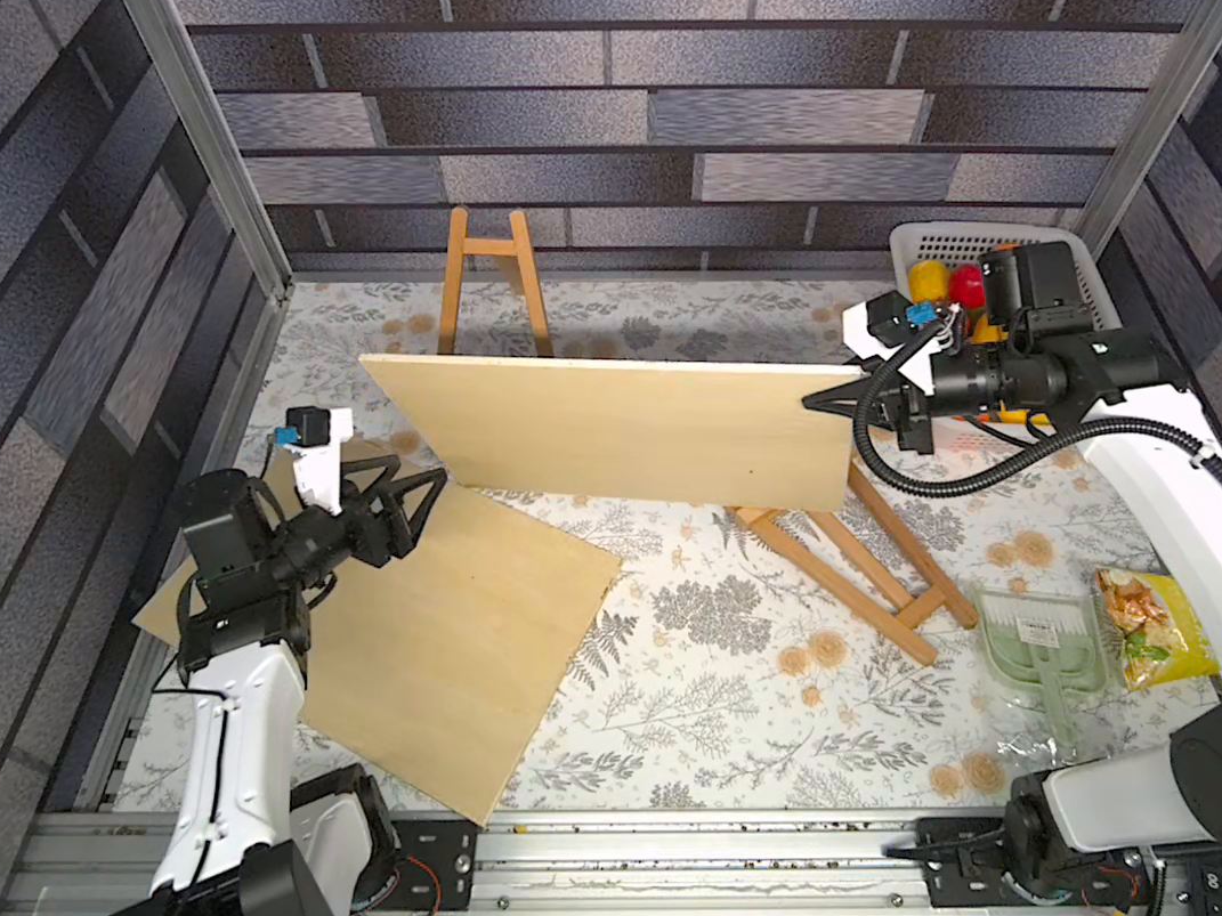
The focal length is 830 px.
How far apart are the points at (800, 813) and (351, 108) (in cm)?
95.3
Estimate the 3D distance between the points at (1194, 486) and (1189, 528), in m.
0.026
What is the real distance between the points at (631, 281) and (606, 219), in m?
0.100
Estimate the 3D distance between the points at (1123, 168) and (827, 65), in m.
0.430
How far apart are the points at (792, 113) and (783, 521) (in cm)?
52.1
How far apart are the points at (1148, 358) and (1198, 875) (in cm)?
53.0
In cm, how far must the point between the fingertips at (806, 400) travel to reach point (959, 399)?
12.6
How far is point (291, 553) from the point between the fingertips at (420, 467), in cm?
15.2
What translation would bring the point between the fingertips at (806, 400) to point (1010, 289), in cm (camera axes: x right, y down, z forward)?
13.9, -9.0, -8.4
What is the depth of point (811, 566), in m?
0.934
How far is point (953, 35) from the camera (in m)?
0.989
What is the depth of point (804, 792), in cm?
80.1
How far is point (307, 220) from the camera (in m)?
1.198
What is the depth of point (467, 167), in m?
1.135
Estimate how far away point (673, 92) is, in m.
1.055
